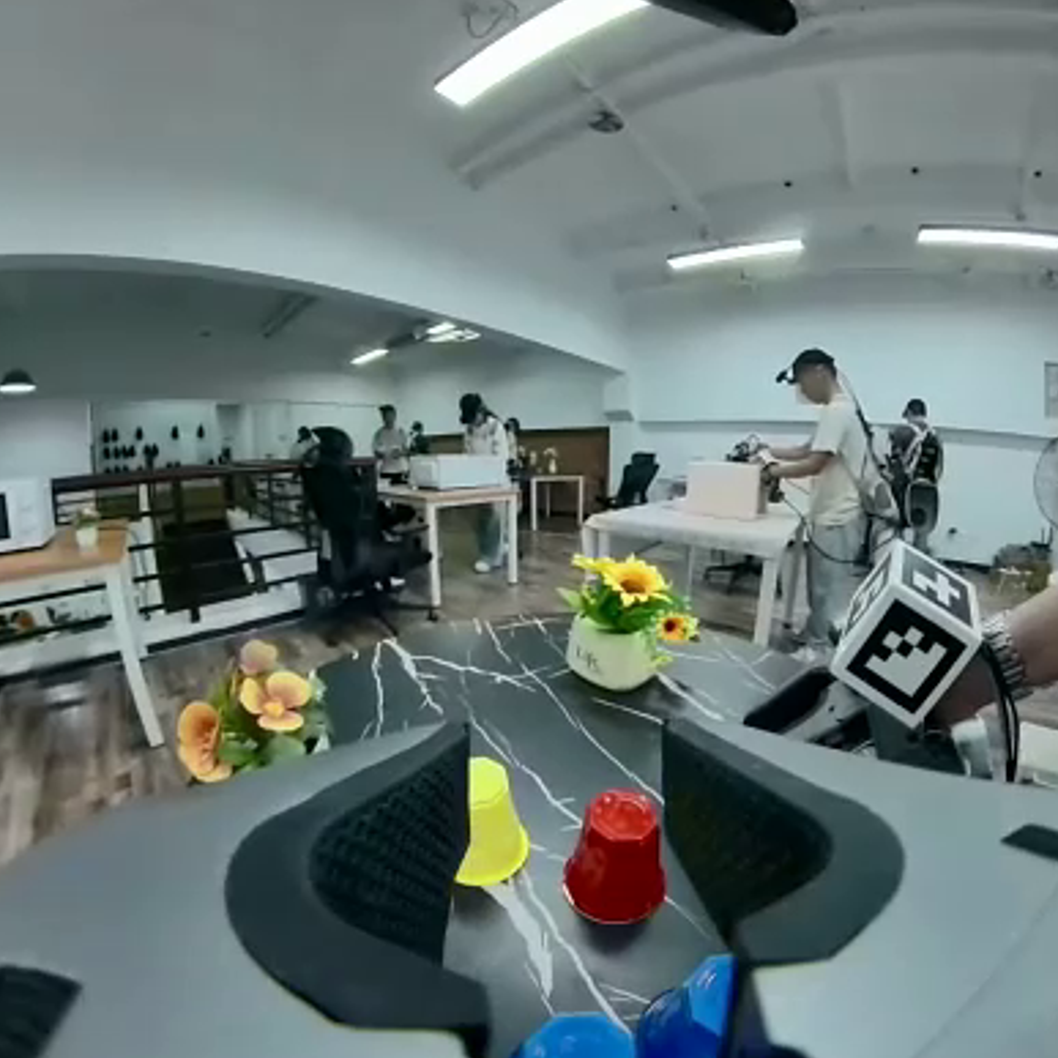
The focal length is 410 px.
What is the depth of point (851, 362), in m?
3.875
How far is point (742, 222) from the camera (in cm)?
338.6
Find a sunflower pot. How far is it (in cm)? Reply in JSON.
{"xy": [608, 660], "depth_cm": 52.8}
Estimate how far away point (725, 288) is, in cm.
455.8
